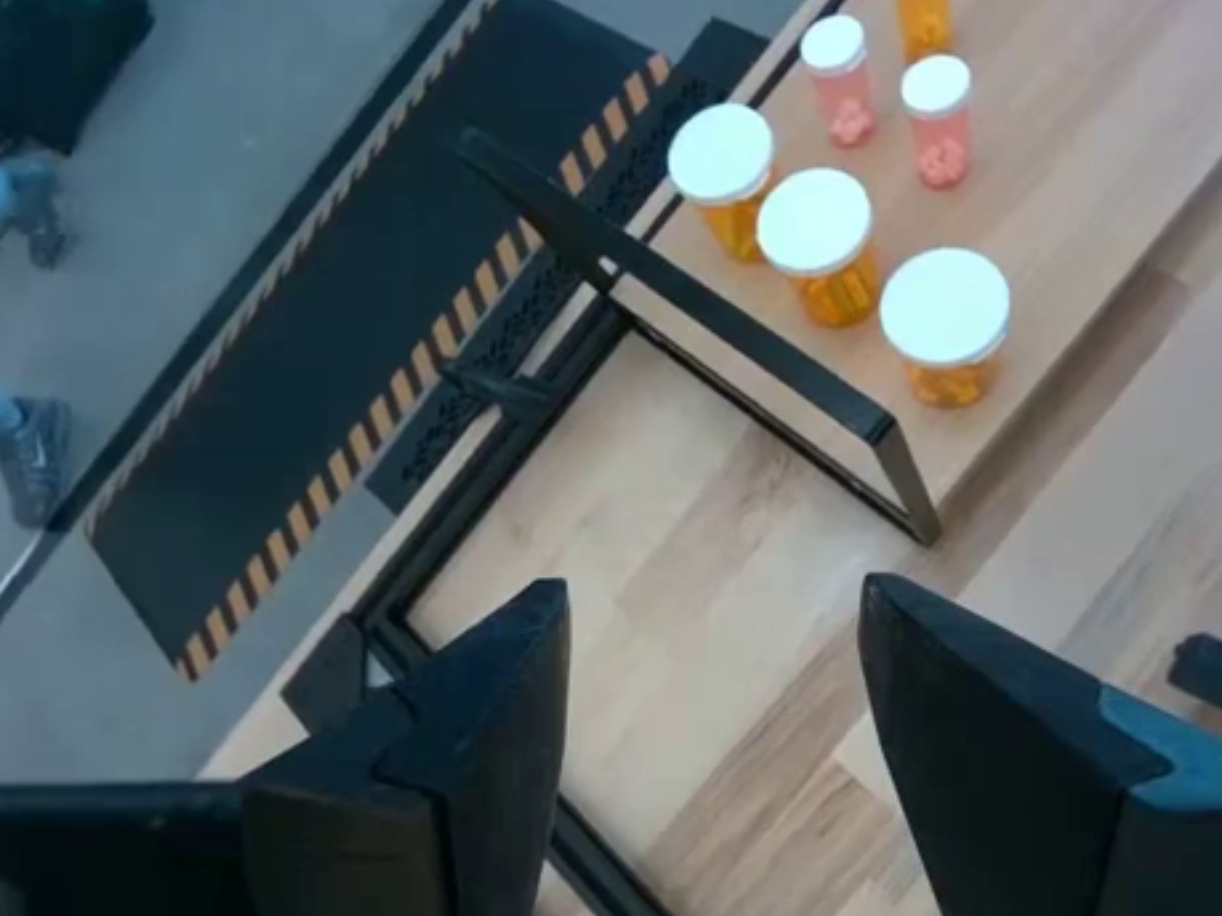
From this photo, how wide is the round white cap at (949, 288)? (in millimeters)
around 43 mm
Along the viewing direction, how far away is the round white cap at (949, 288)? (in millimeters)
around 314 mm
